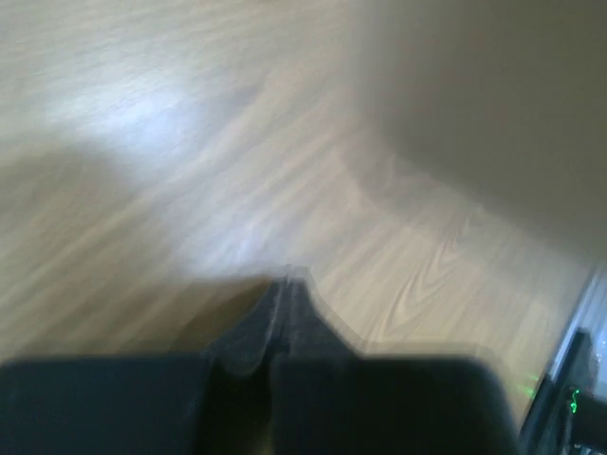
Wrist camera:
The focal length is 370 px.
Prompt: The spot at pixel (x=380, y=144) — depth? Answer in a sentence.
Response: Seen from the camera, the spot at pixel (x=380, y=144) lies at a depth of 6.9 in.

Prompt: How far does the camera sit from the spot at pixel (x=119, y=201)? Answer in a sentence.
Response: The camera sees the spot at pixel (x=119, y=201) at a depth of 4.2 in.

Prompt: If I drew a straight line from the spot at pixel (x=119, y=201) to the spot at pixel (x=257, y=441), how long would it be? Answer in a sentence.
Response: From the spot at pixel (x=119, y=201) to the spot at pixel (x=257, y=441) it is 3.0 in.

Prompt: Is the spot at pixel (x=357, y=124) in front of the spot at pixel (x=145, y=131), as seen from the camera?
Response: no

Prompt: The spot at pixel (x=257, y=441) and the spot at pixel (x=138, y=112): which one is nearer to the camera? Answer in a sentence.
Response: Between the spot at pixel (x=257, y=441) and the spot at pixel (x=138, y=112), the one more in the foreground is the spot at pixel (x=257, y=441).

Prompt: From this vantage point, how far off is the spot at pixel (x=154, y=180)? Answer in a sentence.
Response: The camera sees the spot at pixel (x=154, y=180) at a depth of 4.4 in.

